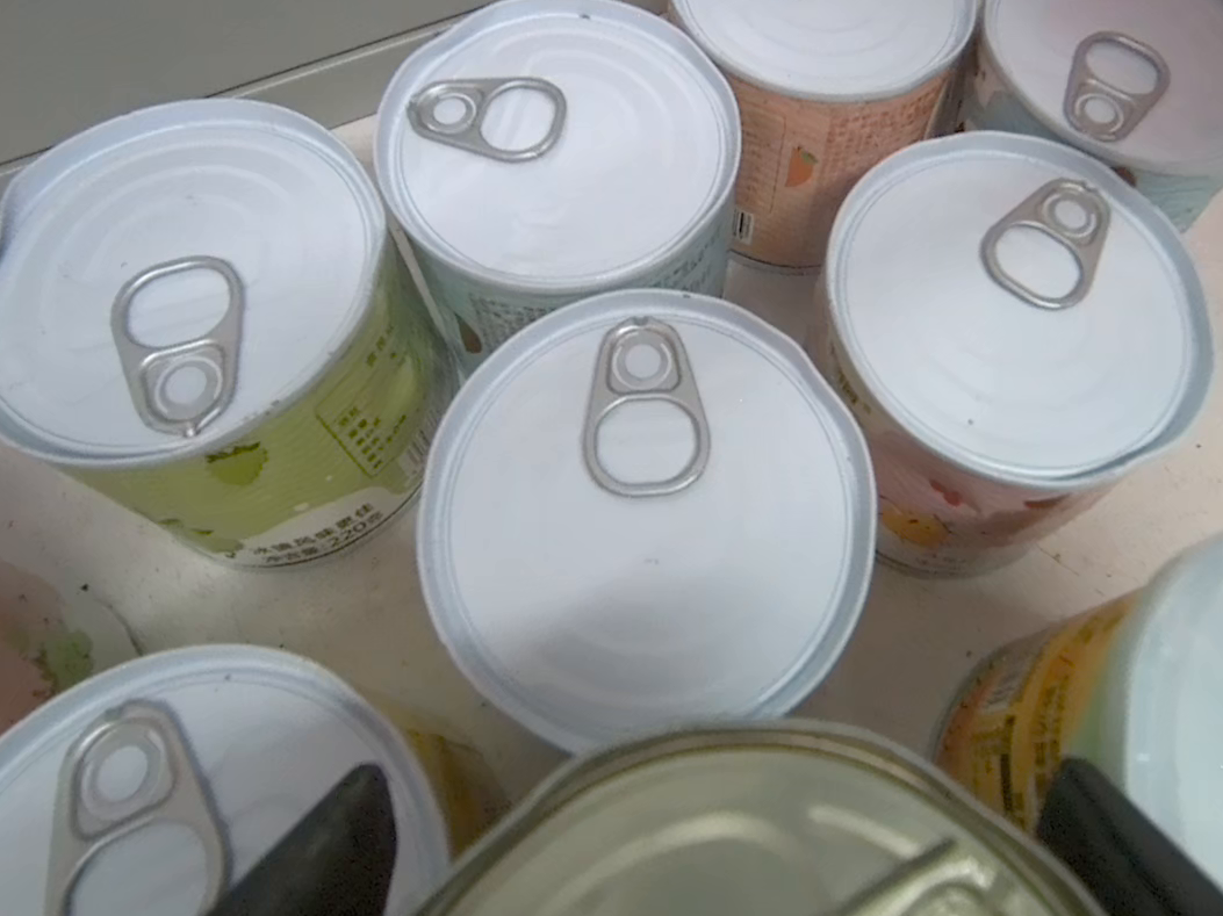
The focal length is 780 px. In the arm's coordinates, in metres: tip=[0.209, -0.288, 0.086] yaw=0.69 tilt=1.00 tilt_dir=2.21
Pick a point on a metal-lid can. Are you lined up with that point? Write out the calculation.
Metal-lid can: at (648, 464)
Spot straight below the gripper: (707, 818)
Gap right in the picture ≈ -0.008 m
Gap up in the picture ≈ 0.050 m
Picture right, in the arm's axes = (cos(yaw), sin(yaw)) = (cos(0.69), sin(0.69)) = (0.771, 0.637)
Picture up, in the arm's axes = (-sin(yaw), cos(yaw)) = (-0.637, 0.771)
Move = gap right * picture right + gap up * picture up = -0.008 * (0.771, 0.637) + 0.050 * (-0.637, 0.771) = (-0.038, 0.033) m
Goal = tip + move = (0.209, -0.288) + (-0.038, 0.033) = (0.171, -0.255) m
Distance to move = sqrt((-0.038)^2 + 0.033^2) = 0.050 m
Lined up (within 0.02 m)? 0.050 >= 0.02, so no
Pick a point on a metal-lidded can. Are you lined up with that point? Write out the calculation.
Metal-lidded can: at (184, 334)
Spot straight below the gripper: (707, 818)
Gap right in the picture ≈ -0.091 m
Gap up in the picture ≈ 0.072 m
Picture right, in the arm's axes = (cos(yaw), sin(yaw)) = (cos(0.69), sin(0.69)) = (0.771, 0.637)
Picture up, in the arm's axes = (-sin(yaw), cos(yaw)) = (-0.637, 0.771)
Move = gap right * picture right + gap up * picture up = -0.091 * (0.771, 0.637) + 0.072 * (-0.637, 0.771) = (-0.116, -0.002) m
Goal = tip + move = (0.209, -0.288) + (-0.116, -0.002) = (0.093, -0.290) m
Distance to move = sqrt((-0.116)^2 + (-0.002)^2) = 0.116 m
Lined up (within 0.02 m)? 0.116 >= 0.02, so no
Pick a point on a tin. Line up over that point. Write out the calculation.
Tin: at (1136, 58)
Spot straight below the gripper: (707, 818)
Gap right in the picture ≈ 0.104 m
Gap up in the picture ≈ 0.148 m
Picture right, in the arm's axes = (cos(yaw), sin(yaw)) = (cos(0.69), sin(0.69)) = (0.771, 0.637)
Picture up, in the arm's axes = (-sin(yaw), cos(yaw)) = (-0.637, 0.771)
Move = gap right * picture right + gap up * picture up = 0.104 * (0.771, 0.637) + 0.148 * (-0.637, 0.771) = (-0.014, 0.180) m
Goal = tip + move = (0.209, -0.288) + (-0.014, 0.180) = (0.195, -0.108) m
Distance to move = sqrt((-0.014)^2 + 0.180^2) = 0.181 m
Lined up before the move (within 0.02 m)? 0.181 >= 0.02, so no
